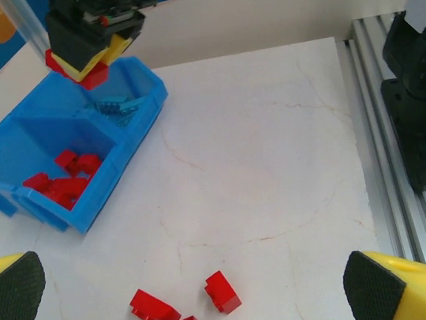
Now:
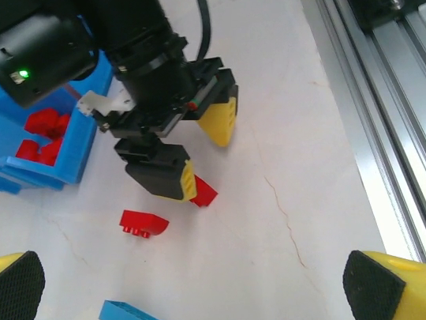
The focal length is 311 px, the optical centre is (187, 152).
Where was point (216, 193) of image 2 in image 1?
[240, 302]
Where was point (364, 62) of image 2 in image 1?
[411, 219]
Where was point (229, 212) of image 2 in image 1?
out of view
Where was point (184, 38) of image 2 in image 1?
moved
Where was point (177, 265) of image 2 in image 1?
out of view
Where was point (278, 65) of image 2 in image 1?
[325, 190]
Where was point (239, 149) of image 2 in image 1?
[272, 262]
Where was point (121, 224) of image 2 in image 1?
[131, 303]
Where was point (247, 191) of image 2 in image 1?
[274, 312]
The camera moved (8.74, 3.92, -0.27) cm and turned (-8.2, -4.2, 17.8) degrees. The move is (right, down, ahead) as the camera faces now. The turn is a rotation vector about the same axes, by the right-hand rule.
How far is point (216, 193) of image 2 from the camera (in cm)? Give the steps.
Match in image 1: (240, 302)
Lens distortion: small
Without the rotation = (240, 302) rotated by (8.2, 4.2, -17.8) degrees = (296, 228)
Parallax in x = 296 - 216 = 80 px
Pixels from centre = 296 - 187 = 109 px
Depth = (focal length * move right - pixels from centre * move ahead) / parallax = (311 * 8.74 - 109 * (-0.27)) / 80 = (2718.14 - (-29.43)) / 80 = 2747.57 / 80 = 34.3 cm
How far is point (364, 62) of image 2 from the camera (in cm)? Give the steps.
Match in image 1: (411, 219)
Lens distortion: small
Without the rotation = (411, 219) rotated by (8.2, 4.2, -17.8) degrees = (450, 98)
Parallax in x = 450 - 364 = 86 px
Pixels from centre = 450 - 187 = 263 px
Depth = (focal length * move right - pixels from centre * move ahead) / parallax = (311 * 8.74 - 263 * (-0.27)) / 86 = (2718.14 - (-71.01)) / 86 = 2789.15 / 86 = 32.4 cm
